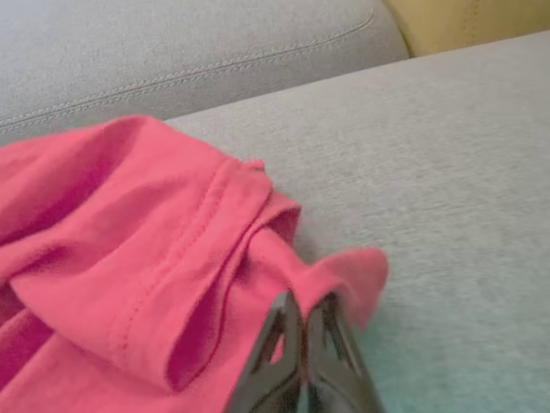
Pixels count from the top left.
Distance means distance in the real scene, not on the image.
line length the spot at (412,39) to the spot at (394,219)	38 centimetres
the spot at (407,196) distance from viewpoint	19 centimetres
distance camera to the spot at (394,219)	18 centimetres
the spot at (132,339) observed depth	11 centimetres
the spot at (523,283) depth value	15 centimetres
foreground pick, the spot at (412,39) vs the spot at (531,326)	the spot at (531,326)
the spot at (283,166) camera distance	22 centimetres
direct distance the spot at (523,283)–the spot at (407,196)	6 centimetres
